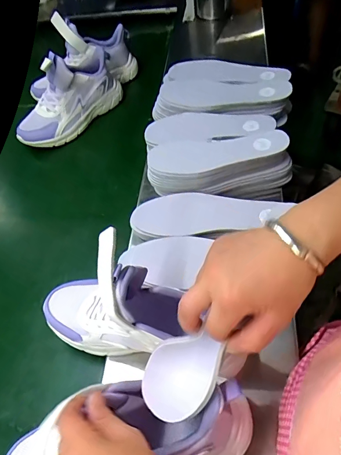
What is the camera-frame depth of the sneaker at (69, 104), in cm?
75.1
